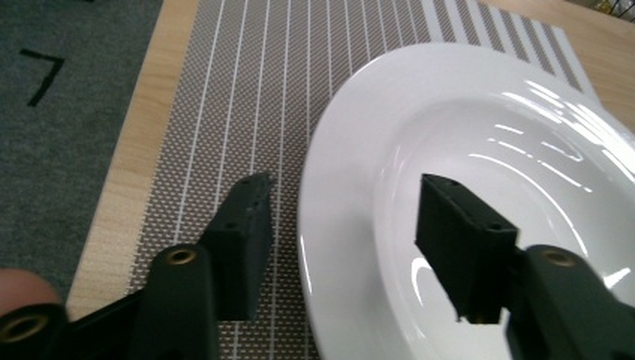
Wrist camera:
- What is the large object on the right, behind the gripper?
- It is a shiny white plate.
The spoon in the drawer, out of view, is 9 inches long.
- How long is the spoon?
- The spoon is 9 inches long.
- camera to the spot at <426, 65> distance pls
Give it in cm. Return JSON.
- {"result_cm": 15.4}
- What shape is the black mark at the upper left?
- It is an angled shape, like a 7 or a corner.
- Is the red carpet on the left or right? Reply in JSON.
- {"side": "left", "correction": "The carpet is dark grey, not red."}
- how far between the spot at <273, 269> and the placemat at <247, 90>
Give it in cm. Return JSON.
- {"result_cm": 8.7}
